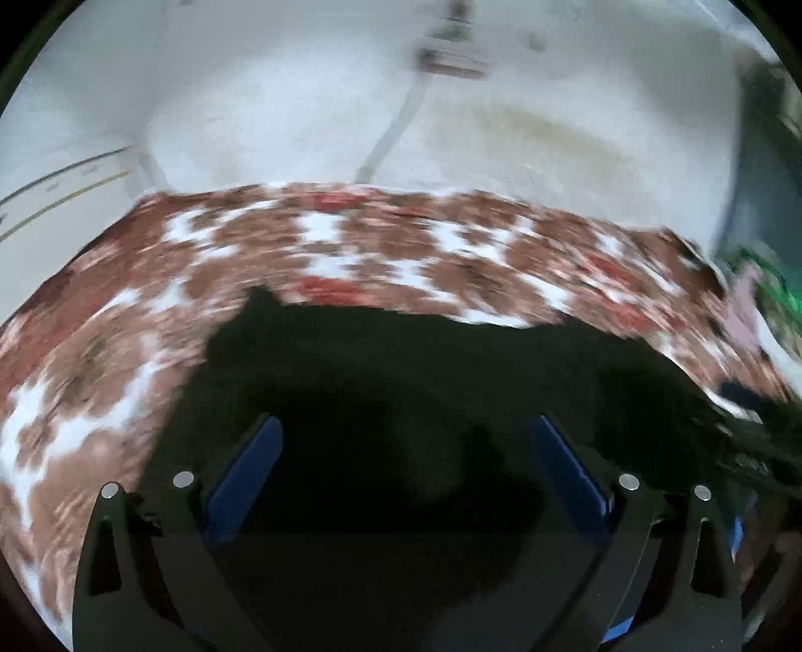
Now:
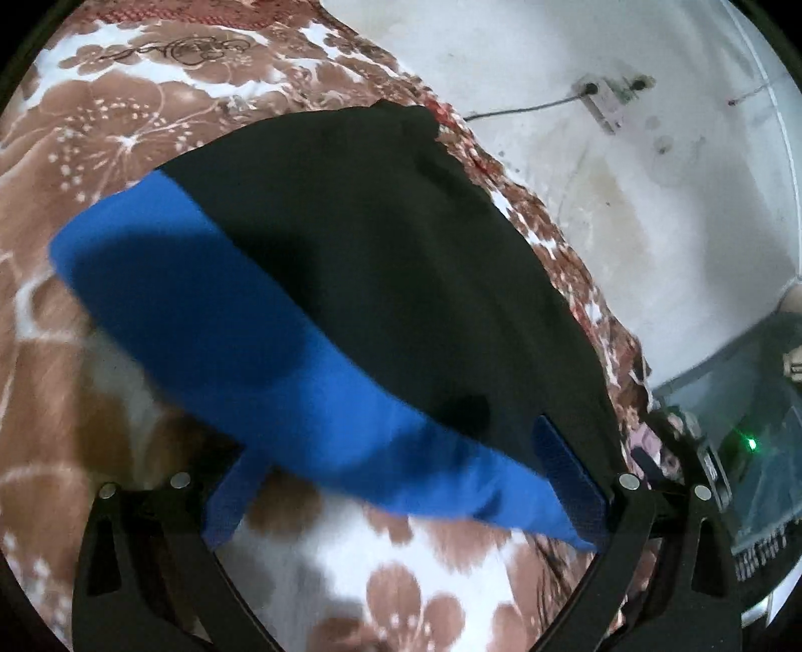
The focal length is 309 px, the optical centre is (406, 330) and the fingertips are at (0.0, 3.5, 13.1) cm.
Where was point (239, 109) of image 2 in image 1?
[137, 430]
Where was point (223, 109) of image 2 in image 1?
[128, 446]
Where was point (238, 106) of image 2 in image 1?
[135, 427]
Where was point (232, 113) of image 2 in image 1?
[135, 443]
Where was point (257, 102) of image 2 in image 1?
[149, 400]
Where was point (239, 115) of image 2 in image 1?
[140, 440]
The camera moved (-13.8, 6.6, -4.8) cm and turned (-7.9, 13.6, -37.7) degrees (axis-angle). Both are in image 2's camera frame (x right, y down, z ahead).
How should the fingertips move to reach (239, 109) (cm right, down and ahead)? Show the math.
Match in image 1: (137, 430)
Lens distortion: too large to triangulate
Depth by eye ~ 16.8 cm
Right of the camera ~ -13.0 cm
Down from the camera ~ -17.3 cm
From the fingertips = (right, down, depth) - fingertips = (-13.0, -17.3, 16.8) - (0.0, 3.5, 13.1) = (-13.0, -20.8, 3.7) cm
Would closing now pinch that exact spot? no
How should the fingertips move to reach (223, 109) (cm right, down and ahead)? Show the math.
Match in image 1: (128, 446)
Lens distortion: too large to triangulate
Depth by eye ~ 15.5 cm
Right of the camera ~ -13.6 cm
Down from the camera ~ -16.6 cm
From the fingertips = (right, down, depth) - fingertips = (-13.6, -16.6, 15.5) - (0.0, 3.5, 13.1) = (-13.6, -20.1, 2.4) cm
Would closing now pinch that exact spot? no
